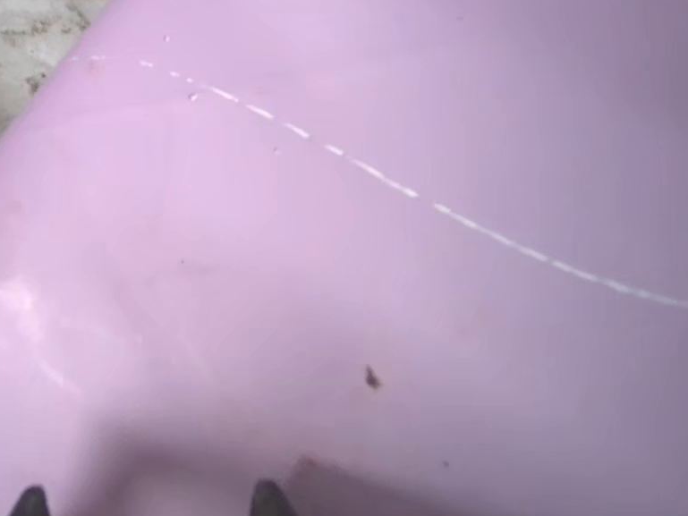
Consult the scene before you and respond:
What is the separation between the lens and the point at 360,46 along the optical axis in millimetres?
104

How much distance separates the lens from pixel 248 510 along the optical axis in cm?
10.1

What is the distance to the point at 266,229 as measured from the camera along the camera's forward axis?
102 millimetres

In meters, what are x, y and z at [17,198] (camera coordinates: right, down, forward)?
(-0.062, -0.010, 0.104)

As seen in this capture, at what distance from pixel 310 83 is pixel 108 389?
0.061 m

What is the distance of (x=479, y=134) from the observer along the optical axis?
10.2 centimetres

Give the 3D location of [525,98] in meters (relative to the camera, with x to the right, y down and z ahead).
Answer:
(0.026, -0.023, 0.103)

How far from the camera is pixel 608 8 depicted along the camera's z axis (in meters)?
0.103

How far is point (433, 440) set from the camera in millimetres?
100

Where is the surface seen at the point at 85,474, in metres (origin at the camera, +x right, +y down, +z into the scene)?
(-0.044, 0.035, 0.101)

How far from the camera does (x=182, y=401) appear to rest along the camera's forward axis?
0.334ft

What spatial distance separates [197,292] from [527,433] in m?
0.051

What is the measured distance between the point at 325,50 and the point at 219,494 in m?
0.071

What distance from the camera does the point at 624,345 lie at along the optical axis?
100mm

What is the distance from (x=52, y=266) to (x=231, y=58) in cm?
4.9

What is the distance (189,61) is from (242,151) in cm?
1.9

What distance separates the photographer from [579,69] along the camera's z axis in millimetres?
103
